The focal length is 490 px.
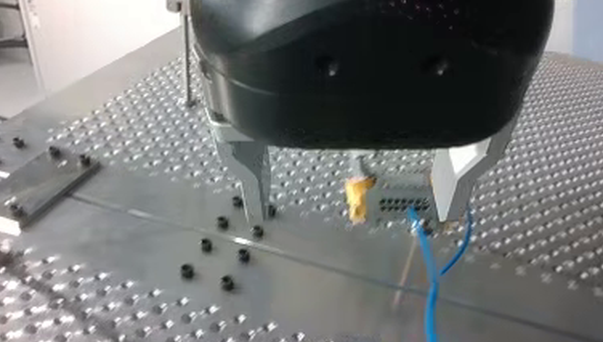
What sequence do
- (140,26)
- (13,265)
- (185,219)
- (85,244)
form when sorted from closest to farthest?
(13,265)
(85,244)
(185,219)
(140,26)

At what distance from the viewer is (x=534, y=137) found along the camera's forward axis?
0.59 meters

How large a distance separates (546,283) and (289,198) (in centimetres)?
22.0

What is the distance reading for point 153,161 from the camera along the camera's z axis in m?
0.46

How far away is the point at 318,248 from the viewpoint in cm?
38.2

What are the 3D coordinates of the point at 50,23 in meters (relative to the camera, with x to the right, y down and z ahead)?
(-0.870, -0.512, 1.738)

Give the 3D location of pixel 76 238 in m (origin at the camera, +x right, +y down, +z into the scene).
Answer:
(-0.165, 0.050, 0.363)

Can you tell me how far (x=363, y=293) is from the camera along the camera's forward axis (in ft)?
1.14

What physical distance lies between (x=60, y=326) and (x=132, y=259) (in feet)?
0.22

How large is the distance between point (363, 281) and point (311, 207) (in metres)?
0.09

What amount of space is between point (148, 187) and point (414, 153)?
27.5 cm

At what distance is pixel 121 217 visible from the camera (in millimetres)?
388

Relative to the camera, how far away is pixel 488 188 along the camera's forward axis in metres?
0.48

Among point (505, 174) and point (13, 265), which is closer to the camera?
point (13, 265)

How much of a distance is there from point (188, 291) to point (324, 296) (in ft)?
0.31

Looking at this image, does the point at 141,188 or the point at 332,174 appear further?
the point at 332,174

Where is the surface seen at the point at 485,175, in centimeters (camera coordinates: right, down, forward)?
(19.1, 0.5, 50.2)

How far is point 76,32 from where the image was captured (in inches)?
68.10

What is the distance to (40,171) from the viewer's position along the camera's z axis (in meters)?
0.42

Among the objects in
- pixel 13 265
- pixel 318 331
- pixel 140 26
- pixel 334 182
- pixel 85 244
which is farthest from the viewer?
pixel 140 26

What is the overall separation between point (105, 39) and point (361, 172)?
1.61 metres

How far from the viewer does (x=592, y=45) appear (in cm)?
115.4

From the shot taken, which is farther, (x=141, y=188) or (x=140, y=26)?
(x=140, y=26)
